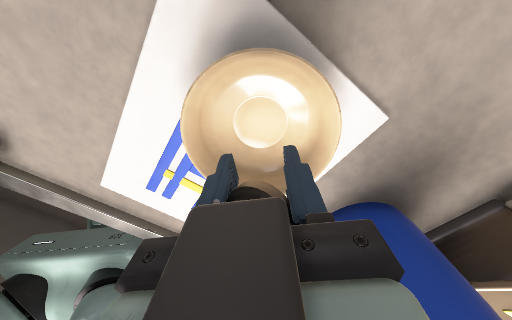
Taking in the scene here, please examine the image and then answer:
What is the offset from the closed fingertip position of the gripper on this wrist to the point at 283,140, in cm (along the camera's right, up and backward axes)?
(3.0, 2.6, -5.8)

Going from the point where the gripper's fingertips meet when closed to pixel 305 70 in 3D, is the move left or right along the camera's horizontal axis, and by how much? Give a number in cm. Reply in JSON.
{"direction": "right", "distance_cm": 3.6}

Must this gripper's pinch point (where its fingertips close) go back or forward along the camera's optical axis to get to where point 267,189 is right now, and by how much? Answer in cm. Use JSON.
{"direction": "back", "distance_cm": 6.1}

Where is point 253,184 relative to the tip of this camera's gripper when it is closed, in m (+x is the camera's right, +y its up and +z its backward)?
(-0.005, -0.011, 0.057)

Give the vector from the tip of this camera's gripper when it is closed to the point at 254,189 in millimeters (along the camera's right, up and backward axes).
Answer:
(-4, -13, 61)

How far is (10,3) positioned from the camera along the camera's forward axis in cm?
16.5

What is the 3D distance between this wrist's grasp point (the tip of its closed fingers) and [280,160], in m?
0.070

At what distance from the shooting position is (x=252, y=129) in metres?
0.211

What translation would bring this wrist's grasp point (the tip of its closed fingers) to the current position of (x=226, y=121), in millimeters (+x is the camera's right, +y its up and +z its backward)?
(-37, 46, -45)

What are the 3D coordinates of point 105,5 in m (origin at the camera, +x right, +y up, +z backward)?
(-0.138, 0.141, -0.164)

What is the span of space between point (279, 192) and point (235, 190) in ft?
0.085

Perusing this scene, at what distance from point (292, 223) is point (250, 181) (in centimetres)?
3.3

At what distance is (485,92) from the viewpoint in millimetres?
196

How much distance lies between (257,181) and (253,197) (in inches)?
0.40

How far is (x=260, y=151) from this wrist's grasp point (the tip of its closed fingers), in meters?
0.067

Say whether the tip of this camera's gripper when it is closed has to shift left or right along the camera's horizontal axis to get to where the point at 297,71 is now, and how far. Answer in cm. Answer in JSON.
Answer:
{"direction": "right", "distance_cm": 3.2}

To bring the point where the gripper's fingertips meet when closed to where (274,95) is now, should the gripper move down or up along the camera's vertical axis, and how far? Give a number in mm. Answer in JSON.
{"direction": "up", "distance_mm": 70}

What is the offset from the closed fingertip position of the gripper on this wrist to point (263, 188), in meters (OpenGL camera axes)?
(0.001, -0.013, 0.061)

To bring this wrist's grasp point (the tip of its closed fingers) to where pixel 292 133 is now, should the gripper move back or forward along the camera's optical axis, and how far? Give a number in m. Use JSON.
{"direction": "forward", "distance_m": 0.051}

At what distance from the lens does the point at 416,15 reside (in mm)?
162
